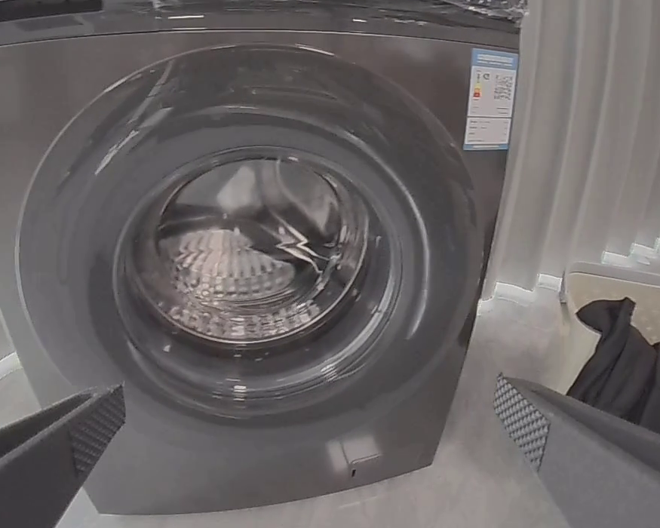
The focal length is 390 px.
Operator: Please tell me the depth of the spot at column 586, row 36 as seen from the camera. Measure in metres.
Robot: ~0.931 m
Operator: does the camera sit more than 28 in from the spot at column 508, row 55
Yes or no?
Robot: no
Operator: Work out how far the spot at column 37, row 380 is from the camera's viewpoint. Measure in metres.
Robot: ~0.400 m
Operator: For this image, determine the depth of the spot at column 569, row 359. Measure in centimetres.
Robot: ~57.6 cm
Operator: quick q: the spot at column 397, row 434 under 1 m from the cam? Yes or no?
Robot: yes
